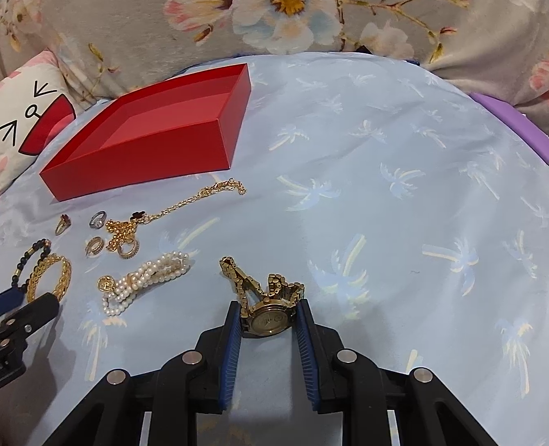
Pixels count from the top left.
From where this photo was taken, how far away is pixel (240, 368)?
10.7 cm
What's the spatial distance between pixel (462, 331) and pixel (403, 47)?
57.6 cm
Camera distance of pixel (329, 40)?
44.3 cm
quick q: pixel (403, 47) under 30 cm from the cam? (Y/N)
N
